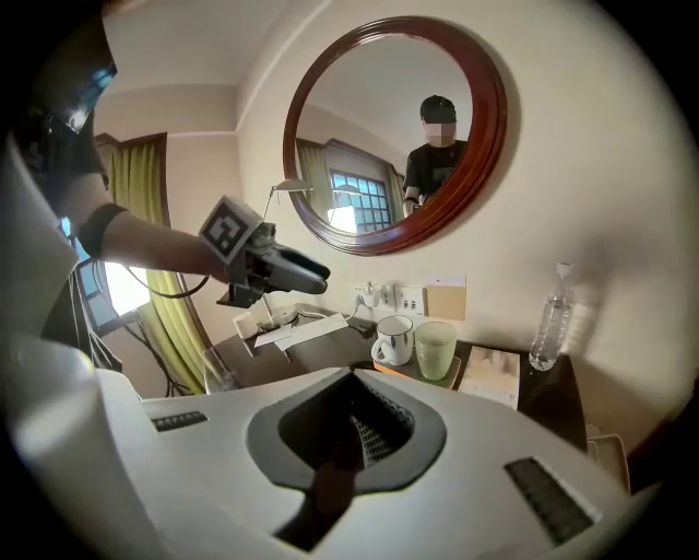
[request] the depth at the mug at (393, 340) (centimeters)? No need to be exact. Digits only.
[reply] 31
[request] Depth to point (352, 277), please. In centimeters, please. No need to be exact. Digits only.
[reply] 60
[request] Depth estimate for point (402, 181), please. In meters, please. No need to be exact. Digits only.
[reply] 0.36
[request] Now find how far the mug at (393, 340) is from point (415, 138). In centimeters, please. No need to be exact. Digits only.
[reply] 46
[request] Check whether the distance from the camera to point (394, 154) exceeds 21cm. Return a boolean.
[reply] True
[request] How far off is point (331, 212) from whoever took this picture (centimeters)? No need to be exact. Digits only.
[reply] 56
